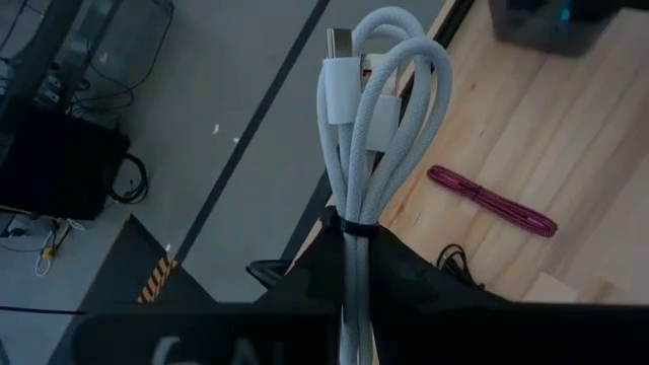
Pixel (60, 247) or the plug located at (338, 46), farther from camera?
The farther one is pixel (60, 247).
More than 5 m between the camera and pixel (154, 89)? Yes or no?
No
